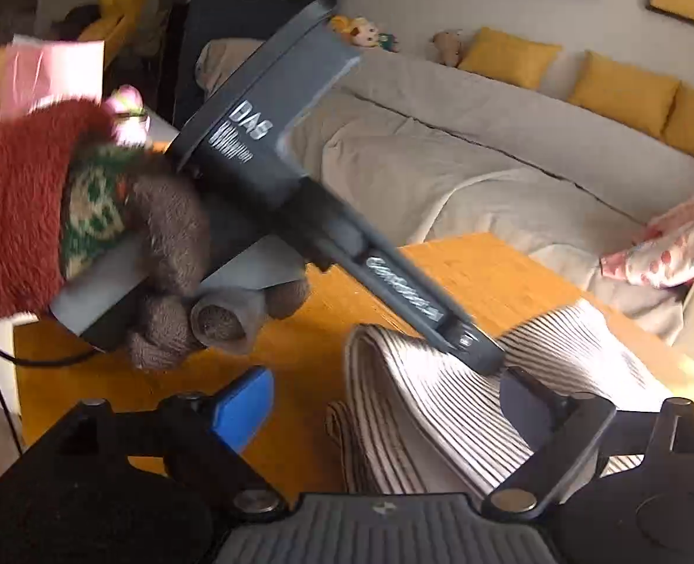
the depth at the spot at pixel (453, 24)? No need to be exact.
Relative to the camera, the spot at pixel (453, 24) sits at a depth of 1.85 m.
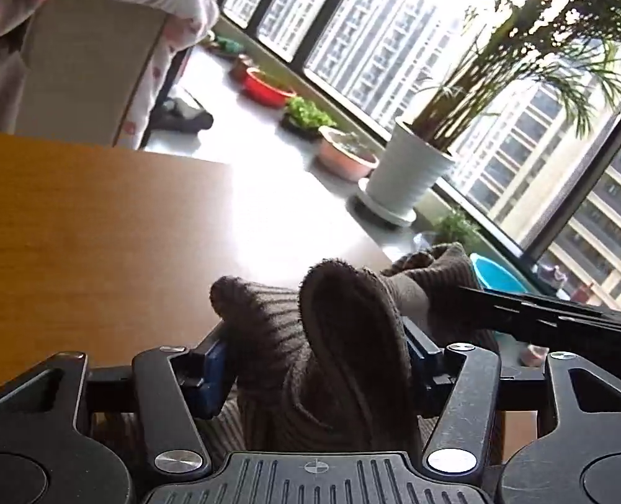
the depth at the spot at pixel (4, 279)? No need to be exact.
Relative to the camera, the spot at pixel (4, 279) sits at a depth of 0.23 m.
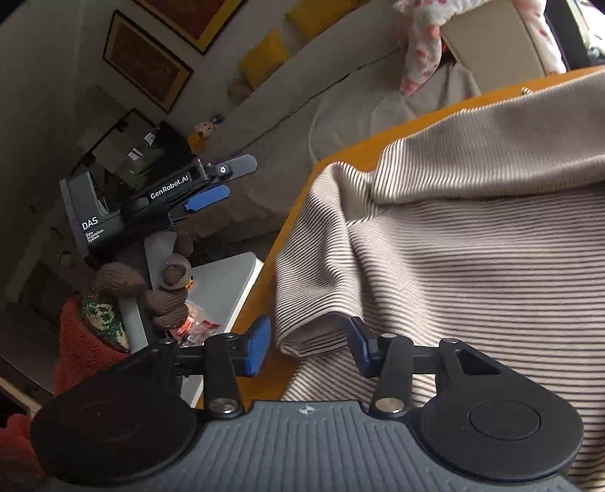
the depth at the spot at pixel (152, 253)? No need to be exact.
Relative to the camera, the spot at pixel (152, 253) sits at a depth of 0.22 m.
